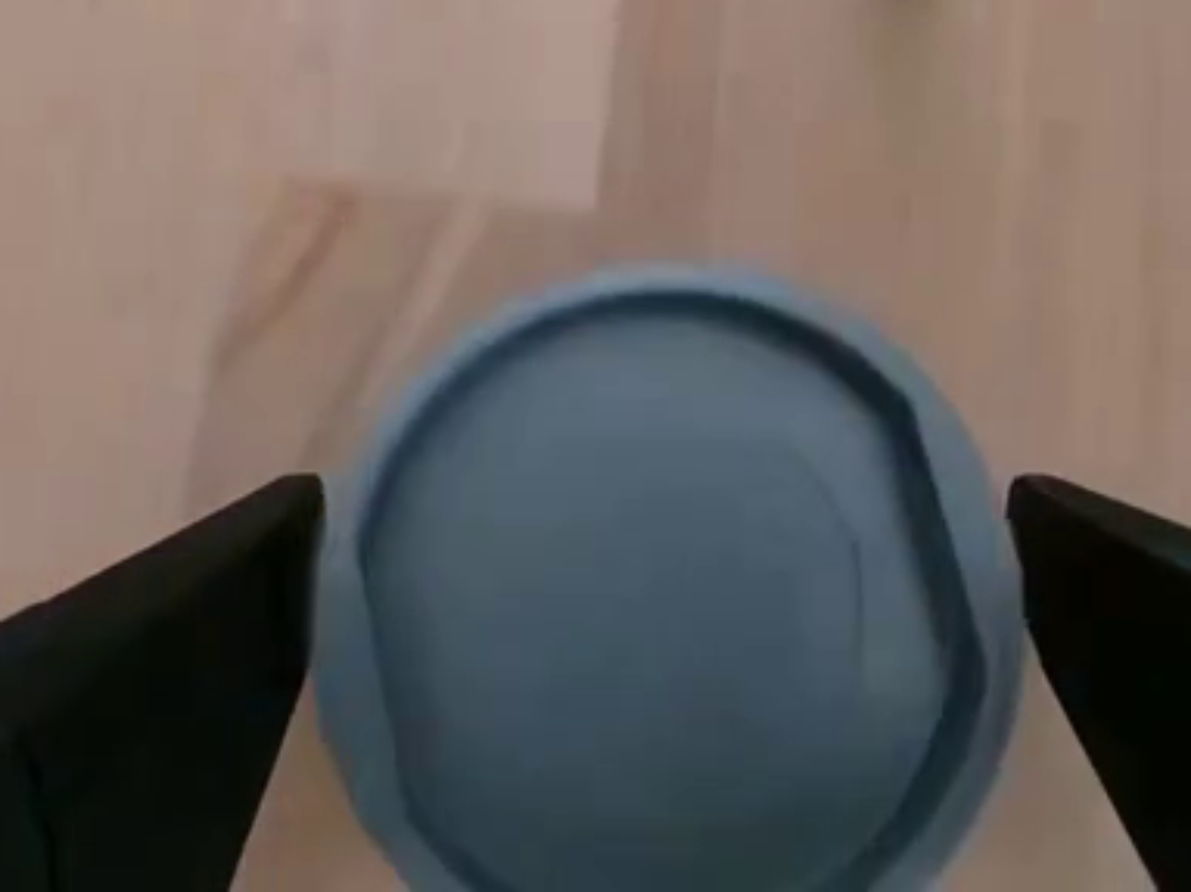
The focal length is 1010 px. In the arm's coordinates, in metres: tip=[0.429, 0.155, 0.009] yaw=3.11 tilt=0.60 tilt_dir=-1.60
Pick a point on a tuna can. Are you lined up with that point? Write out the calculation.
Tuna can: pixel (657, 588)
Where the gripper would land if lowered vertically: (682, 508)
Gap right in the picture ≈ -0.004 m
Gap up in the picture ≈ -0.008 m
Picture right, in the arm's axes = (cos(yaw), sin(yaw)) = (cos(3.11), sin(3.11)) = (-1.000, 0.032)
Picture up, in the arm's axes = (-sin(yaw), cos(yaw)) = (-0.032, -1.000)
Move = gap right × picture right + gap up × picture up = -0.004 × (-1.000, 0.032) + (-0.008) × (-0.032, -1.000) = (0.004, 0.008) m
Goal = tip + move = (0.429, 0.155) + (0.004, 0.008) = (0.433, 0.163) m
Distance to move = √(0.004² + 0.008²) = 0.009 m
Lined up (within 0.02 m)? 0.009 < 0.02, so yes
